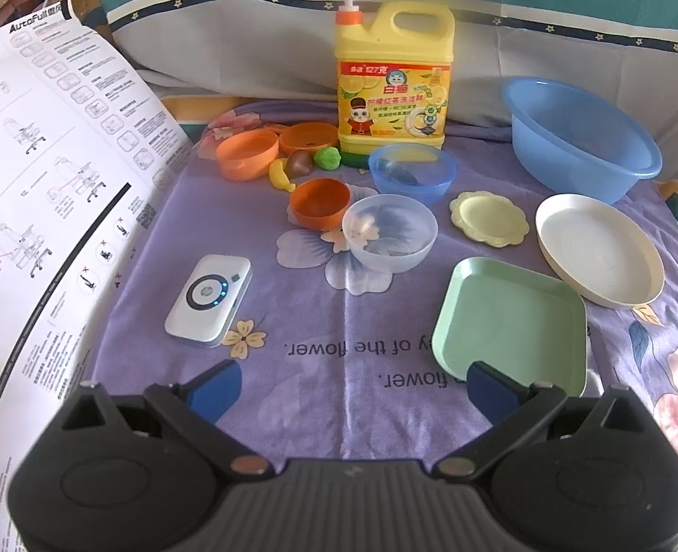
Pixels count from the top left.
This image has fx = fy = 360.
(1) Compare the depth of the surface at <591, 160> and the surface at <618, 403>; which is closer to the camera?
a. the surface at <591, 160>
b. the surface at <618, 403>
Solution: b. the surface at <618, 403>
(2) Calculate the distance from the surface at <591, 160> to the surface at <499, 315>.
a. 87.4cm
b. 11.9cm
c. 45.0cm
d. 23.1cm
Solution: d. 23.1cm
(3) I'd like the distance from the camera to the surface at <555, 266>.
a. 32.3cm
b. 84.2cm
c. 20.0cm
d. 52.1cm
Solution: a. 32.3cm
(4) Depth to the surface at <390, 267>, please.
a. 33.3cm
b. 11.3cm
c. 57.1cm
d. 19.4cm
Solution: a. 33.3cm
(5) How far is it from the surface at <144, 147> over to the surface at <533, 59>?
a. 67.2cm
b. 31.6cm
c. 46.1cm
d. 21.7cm
Solution: a. 67.2cm
(6) Tell me the distance between the camera and the surface at <144, 147>.
a. 34.9cm
b. 24.8cm
c. 49.1cm
d. 17.6cm
Solution: c. 49.1cm
